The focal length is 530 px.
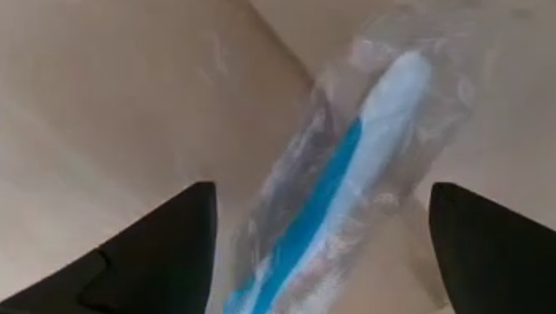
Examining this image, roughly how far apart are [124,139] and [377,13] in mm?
55

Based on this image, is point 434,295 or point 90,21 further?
point 434,295

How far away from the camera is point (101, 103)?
0.10 m

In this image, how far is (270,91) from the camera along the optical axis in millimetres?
103

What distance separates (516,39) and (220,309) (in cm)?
8.6

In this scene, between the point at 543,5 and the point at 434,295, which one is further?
the point at 434,295

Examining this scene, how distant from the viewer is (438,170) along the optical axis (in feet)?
0.38

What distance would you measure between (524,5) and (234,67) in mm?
58

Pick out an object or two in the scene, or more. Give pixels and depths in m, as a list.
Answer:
- wrapped blue-and-white toothbrush [314,220]: 0.110 m

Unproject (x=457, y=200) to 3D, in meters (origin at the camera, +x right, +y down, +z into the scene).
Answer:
(0.032, 0.008, 0.094)

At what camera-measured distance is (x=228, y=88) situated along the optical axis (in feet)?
0.33

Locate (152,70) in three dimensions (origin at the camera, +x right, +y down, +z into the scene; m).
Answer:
(-0.024, -0.016, 0.098)

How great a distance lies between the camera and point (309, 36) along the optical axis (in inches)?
3.89

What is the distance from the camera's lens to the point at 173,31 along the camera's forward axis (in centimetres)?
9.5

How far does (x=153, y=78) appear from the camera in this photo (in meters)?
0.10

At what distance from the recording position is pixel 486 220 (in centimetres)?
8.4
